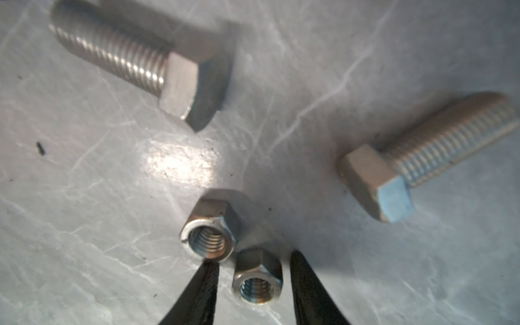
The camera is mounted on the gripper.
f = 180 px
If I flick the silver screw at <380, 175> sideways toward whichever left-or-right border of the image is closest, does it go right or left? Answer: right
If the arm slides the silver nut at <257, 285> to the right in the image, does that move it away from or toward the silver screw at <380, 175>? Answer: toward
